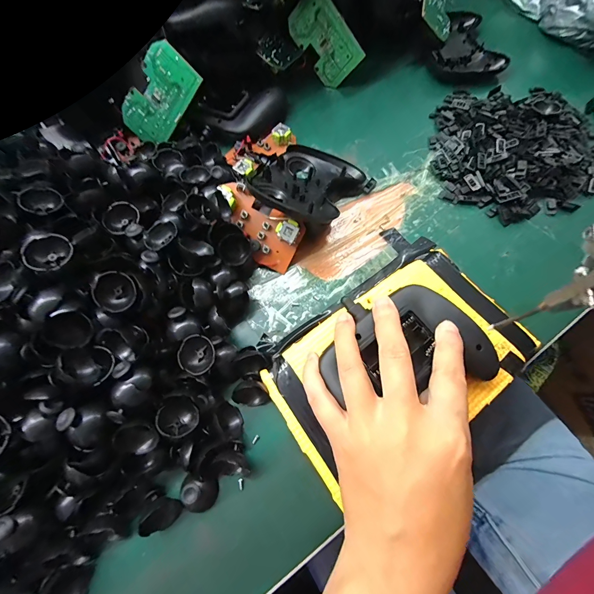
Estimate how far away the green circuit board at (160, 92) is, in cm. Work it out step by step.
Endpoints: (182, 56), (137, 137)
Physical span ~ 9.4 cm
Span in the image = sqrt((182 - 137)**2 + (137 - 56)**2) = 93 px
Focal length ~ 300 px
Depth = focal length * physical span / span in the image = 300 * 9.4 / 93 = 30.3 cm
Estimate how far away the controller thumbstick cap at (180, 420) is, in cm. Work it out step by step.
Endpoints: (175, 395), (175, 441)
Physical span ~ 3.2 cm
Span in the image = 441 - 395 = 46 px
Depth = focal length * physical span / span in the image = 300 * 3.2 / 46 = 20.9 cm
